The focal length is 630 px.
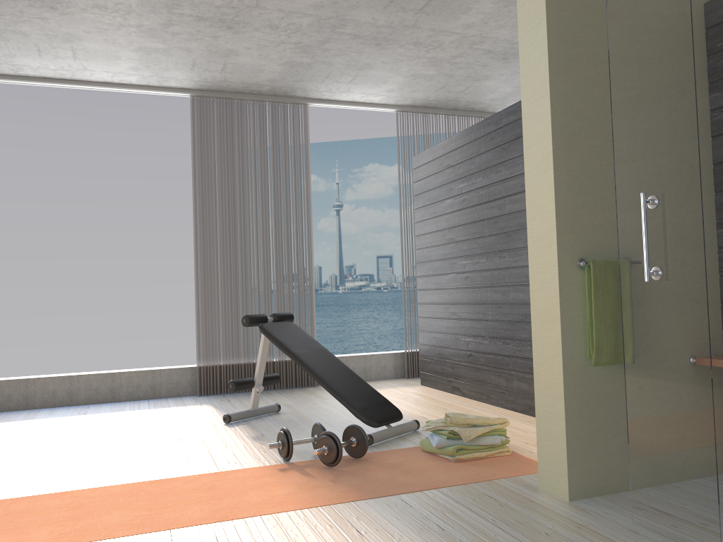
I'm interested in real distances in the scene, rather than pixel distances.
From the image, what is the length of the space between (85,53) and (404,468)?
3885mm

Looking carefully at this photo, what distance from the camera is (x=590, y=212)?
2.61 metres

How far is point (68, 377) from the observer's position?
531 centimetres

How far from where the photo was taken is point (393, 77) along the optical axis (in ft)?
18.2

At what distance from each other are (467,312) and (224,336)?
2.21 m

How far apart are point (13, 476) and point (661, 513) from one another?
9.78ft

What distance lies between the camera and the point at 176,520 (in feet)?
8.01

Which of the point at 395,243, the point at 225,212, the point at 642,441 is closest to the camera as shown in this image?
the point at 642,441

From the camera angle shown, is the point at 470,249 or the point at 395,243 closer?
the point at 470,249

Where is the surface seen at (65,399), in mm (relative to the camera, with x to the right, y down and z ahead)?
(-2501, 1082, 5288)

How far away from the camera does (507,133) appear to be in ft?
14.5

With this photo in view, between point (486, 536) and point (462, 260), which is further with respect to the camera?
point (462, 260)

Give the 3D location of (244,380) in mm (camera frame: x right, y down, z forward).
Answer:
(-818, 769, 4385)

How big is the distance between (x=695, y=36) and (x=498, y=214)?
2631mm

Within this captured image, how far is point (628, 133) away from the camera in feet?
7.24

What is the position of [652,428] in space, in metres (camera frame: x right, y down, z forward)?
(0.99, 0.54, 2.13)

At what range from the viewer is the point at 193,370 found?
566cm

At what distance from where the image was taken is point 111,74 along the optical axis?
522cm

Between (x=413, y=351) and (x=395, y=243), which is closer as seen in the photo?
(x=413, y=351)

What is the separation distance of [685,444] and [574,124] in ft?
4.33

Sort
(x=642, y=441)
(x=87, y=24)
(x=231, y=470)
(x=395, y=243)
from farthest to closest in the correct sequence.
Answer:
(x=395, y=243) → (x=87, y=24) → (x=231, y=470) → (x=642, y=441)

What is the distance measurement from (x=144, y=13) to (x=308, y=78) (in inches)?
65.3

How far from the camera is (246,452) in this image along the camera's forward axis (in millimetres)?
3490
